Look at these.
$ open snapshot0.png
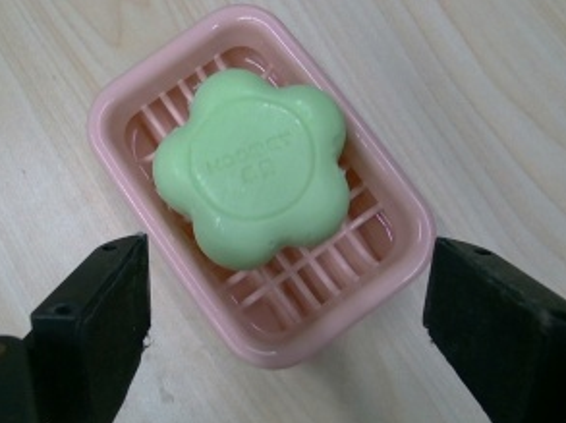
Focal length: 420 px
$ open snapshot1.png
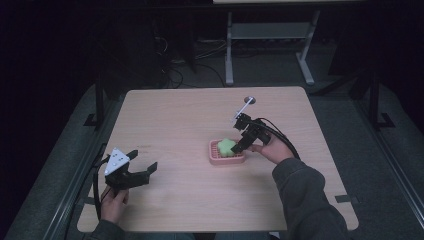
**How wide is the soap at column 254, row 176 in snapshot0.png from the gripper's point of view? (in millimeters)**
About 58 mm across.

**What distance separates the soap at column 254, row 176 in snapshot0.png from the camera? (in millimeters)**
Roughly 127 mm.

